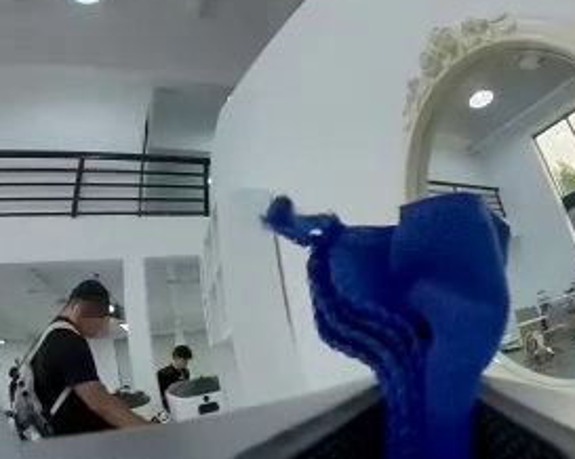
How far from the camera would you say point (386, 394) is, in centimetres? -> 8 centimetres
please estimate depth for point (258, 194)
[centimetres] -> 157 centimetres
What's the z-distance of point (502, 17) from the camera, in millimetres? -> 354 millimetres
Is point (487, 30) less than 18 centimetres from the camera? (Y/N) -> N
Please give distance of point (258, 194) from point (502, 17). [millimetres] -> 1304 millimetres
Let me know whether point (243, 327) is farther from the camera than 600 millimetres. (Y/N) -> Y
